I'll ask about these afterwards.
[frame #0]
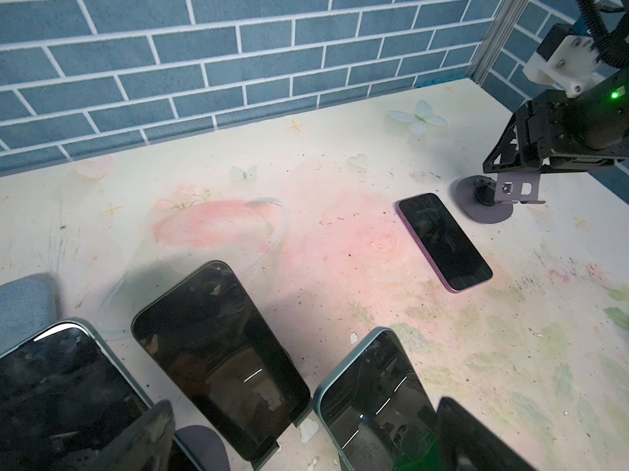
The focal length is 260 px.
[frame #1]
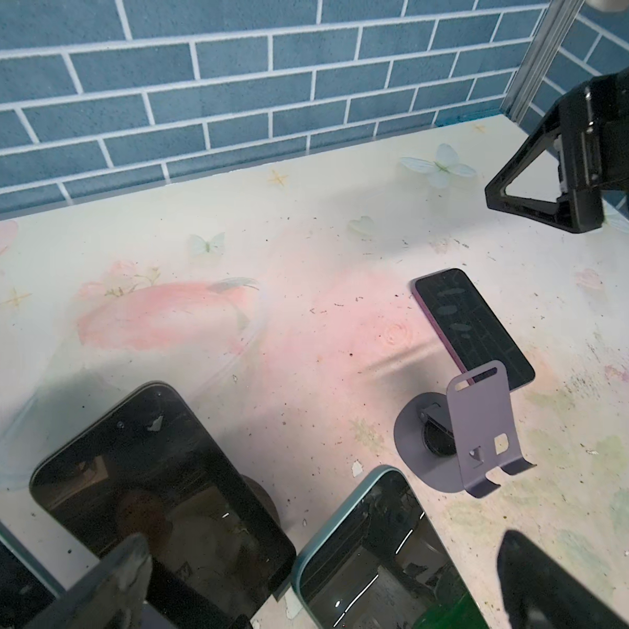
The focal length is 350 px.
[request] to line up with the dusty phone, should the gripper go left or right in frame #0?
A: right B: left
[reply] A
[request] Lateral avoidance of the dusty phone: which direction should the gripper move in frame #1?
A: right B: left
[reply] B
